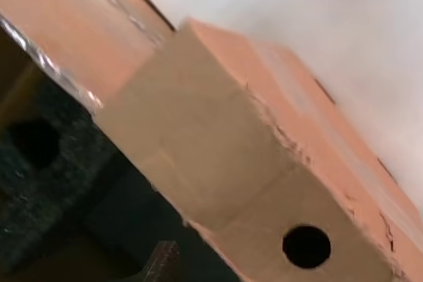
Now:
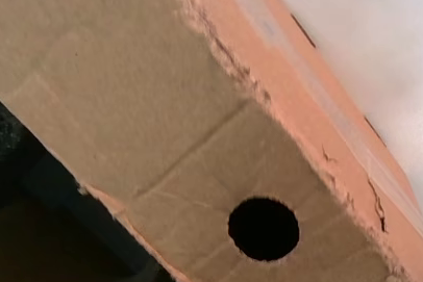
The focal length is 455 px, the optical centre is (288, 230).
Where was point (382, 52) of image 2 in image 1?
[389, 105]
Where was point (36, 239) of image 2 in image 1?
[93, 271]
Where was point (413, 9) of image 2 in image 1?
[412, 70]
